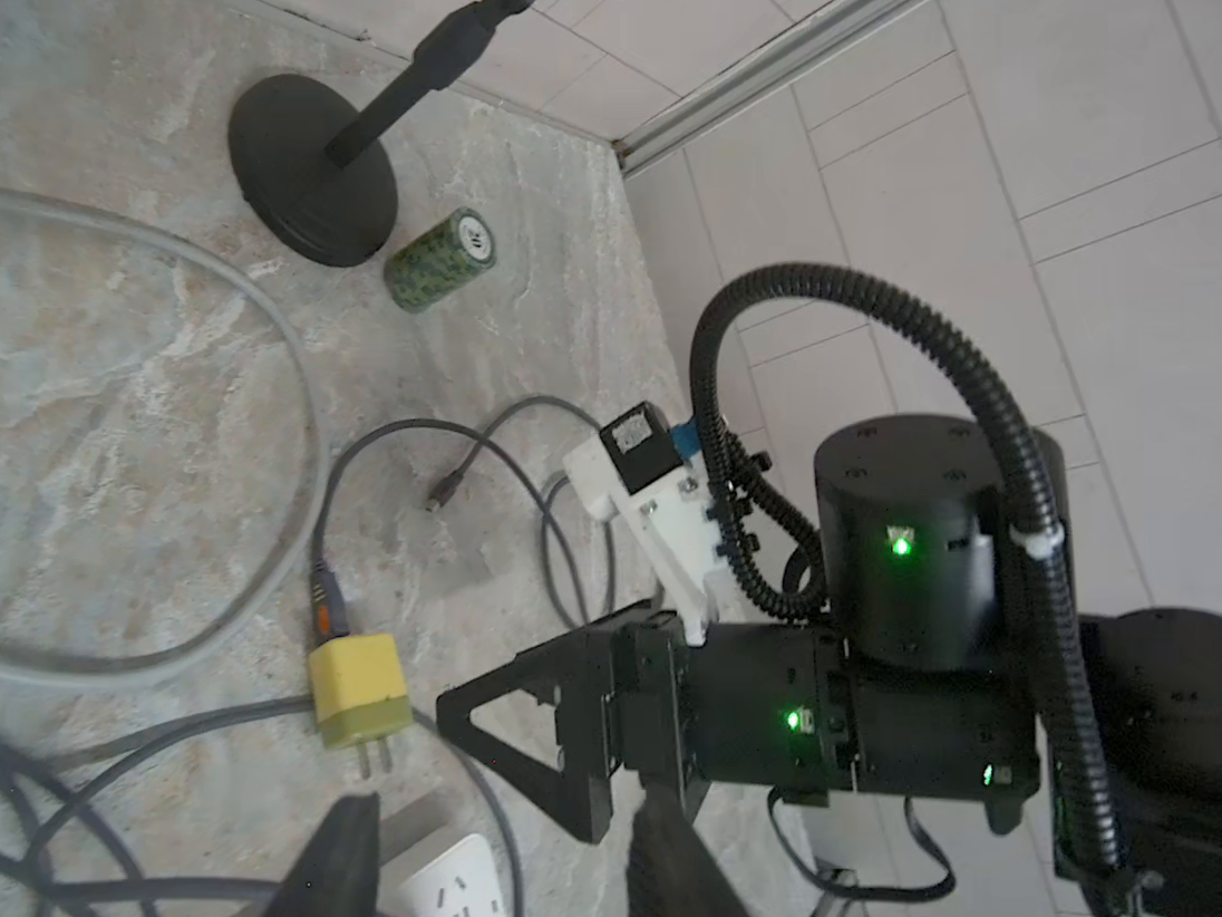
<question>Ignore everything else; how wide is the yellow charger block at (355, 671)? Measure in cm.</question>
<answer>Roughly 4.3 centimetres.</answer>
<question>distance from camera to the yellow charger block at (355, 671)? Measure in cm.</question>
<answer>Roughly 35.9 centimetres.</answer>
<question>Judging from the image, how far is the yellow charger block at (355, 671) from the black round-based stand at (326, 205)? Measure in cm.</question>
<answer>Roughly 24.3 centimetres.</answer>
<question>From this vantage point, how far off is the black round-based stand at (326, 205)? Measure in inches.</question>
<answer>Roughly 17.2 inches.</answer>
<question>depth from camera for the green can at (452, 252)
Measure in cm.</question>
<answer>Roughly 44.5 centimetres.</answer>
